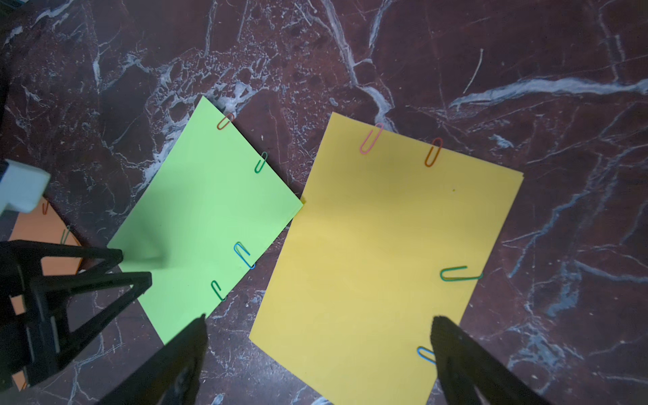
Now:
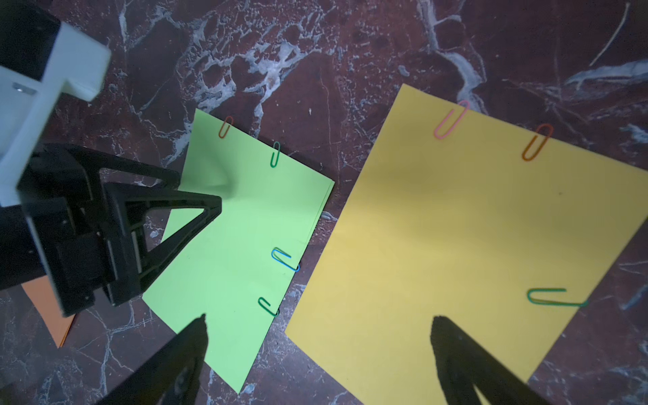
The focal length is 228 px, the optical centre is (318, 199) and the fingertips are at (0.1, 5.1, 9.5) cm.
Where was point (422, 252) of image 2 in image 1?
[360, 248]
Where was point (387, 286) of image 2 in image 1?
[335, 281]
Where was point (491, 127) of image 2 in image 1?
[401, 142]
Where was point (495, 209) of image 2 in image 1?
[410, 207]
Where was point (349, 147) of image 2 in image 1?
[295, 166]
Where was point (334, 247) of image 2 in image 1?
[288, 252]
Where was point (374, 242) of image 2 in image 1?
[321, 244]
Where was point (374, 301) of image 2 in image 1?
[325, 297]
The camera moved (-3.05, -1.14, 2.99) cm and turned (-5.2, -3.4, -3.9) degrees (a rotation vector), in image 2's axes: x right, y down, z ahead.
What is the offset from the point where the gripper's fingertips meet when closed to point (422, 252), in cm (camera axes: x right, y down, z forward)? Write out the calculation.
Match in image 1: (360, 248)
Lens distortion: small
Without the rotation = (360, 248) rotated by (5.2, 3.4, 3.9) degrees = (371, 230)
Parallax in x = 371 − 422 = -51 px
Pixels from centre = 371 − 318 = 53 px
Depth = (focal length × move right − pixels from centre × move ahead) / parallax = (228 × (-3.05) − 53 × 2.99) / (-51) = (-695.4 − 158.47) / (-51) = -853.87 / (-51) = 16.7 cm
Right of the camera ≈ 7.7 cm
Down from the camera ≈ 3.6 cm
Offset = (right, down, depth) − fingertips = (7.7, 3.6, 16.7) − (0.1, 5.1, 9.5) = (7.6, -1.5, 7.2) cm
Between the fingers? no
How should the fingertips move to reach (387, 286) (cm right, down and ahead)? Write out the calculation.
Match in image 1: (335, 281)
Lens distortion: small
Without the rotation = (335, 281) rotated by (5.2, 3.4, 3.9) degrees = (343, 260)
Parallax in x = 343 − 387 = -44 px
Pixels from centre = 343 − 318 = 25 px
Depth = (focal length × move right − pixels from centre × move ahead) / parallax = (228 × (-3.05) − 25 × 2.99) / (-44) = (-695.4 − 74.75) / (-44) = -770.15 / (-44) = 17.5 cm
Right of the camera ≈ 5.3 cm
Down from the camera ≈ 6.3 cm
Offset = (right, down, depth) − fingertips = (5.3, 6.3, 17.5) − (0.1, 5.1, 9.5) = (5.2, 1.2, 8.0) cm
Between the fingers? no
